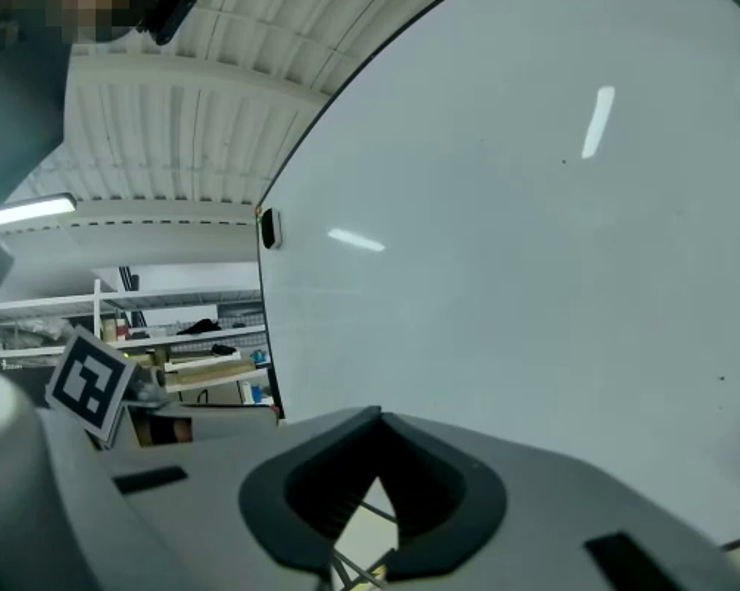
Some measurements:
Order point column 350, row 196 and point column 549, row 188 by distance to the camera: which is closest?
point column 549, row 188
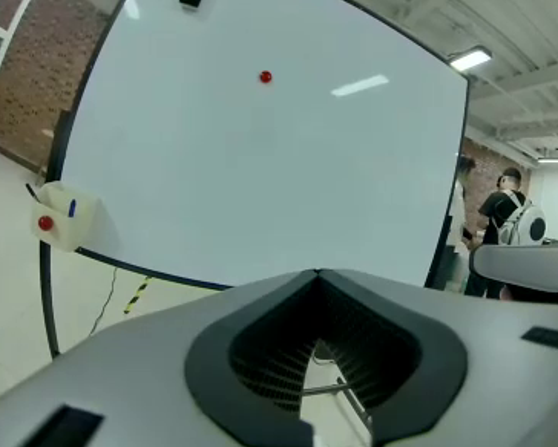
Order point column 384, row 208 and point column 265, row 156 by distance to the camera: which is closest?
point column 265, row 156
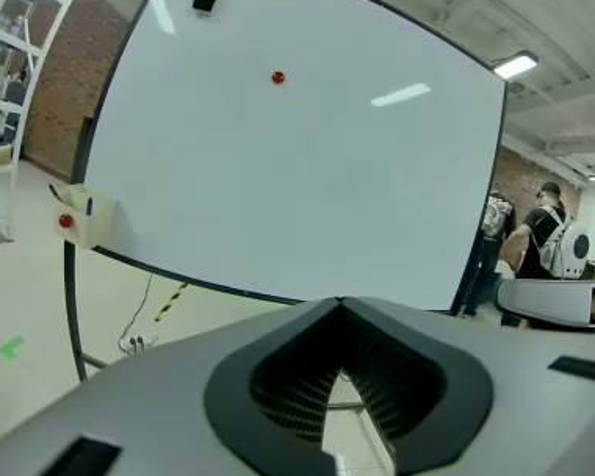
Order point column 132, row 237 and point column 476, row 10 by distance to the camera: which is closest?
point column 132, row 237
